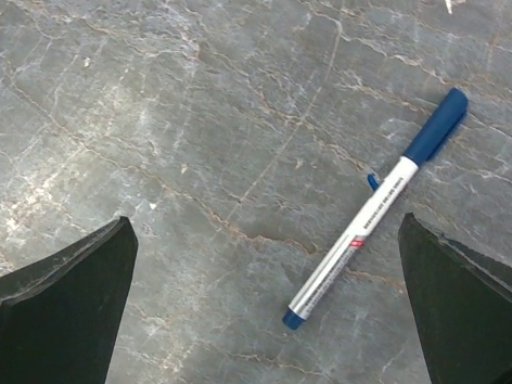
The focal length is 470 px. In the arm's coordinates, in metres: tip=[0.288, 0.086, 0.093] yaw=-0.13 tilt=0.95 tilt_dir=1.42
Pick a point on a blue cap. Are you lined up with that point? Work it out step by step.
Blue cap: at (292, 320)
Where the gripper would land if lowered vertically: (263, 219)
Error right in the image ≈ 0.013 m
Error up in the image ≈ -0.049 m
Image right, in the arm's axes = (cos(yaw), sin(yaw)) = (cos(-0.13), sin(-0.13)) = (0.992, -0.130)
Image up, in the arm's axes = (-sin(yaw), cos(yaw)) = (0.130, 0.992)
Move = error right · image right + error up · image up = 0.013 · (0.992, -0.130) + (-0.049) · (0.130, 0.992) = (0.007, -0.050) m
Target = tip + move = (0.288, 0.086) + (0.007, -0.050) = (0.295, 0.036) m
Distance to move = √(0.007² + (-0.050)²) = 0.050 m
Lined up (within 0.02 m)? 0.050 ≥ 0.02, so no
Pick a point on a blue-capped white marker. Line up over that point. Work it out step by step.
Blue-capped white marker: at (442, 123)
Where the gripper would land if lowered vertically: (263, 219)
Error right in the image ≈ 0.087 m
Error up in the image ≈ 0.047 m
Image right, in the arm's axes = (cos(yaw), sin(yaw)) = (cos(-0.13), sin(-0.13)) = (0.992, -0.130)
Image up, in the arm's axes = (-sin(yaw), cos(yaw)) = (0.130, 0.992)
Move = error right · image right + error up · image up = 0.087 · (0.992, -0.130) + 0.047 · (0.130, 0.992) = (0.092, 0.035) m
Target = tip + move = (0.288, 0.086) + (0.092, 0.035) = (0.380, 0.121) m
Distance to move = √(0.092² + 0.035²) = 0.098 m
Lined up already (within 0.02 m)? 0.098 ≥ 0.02, so no
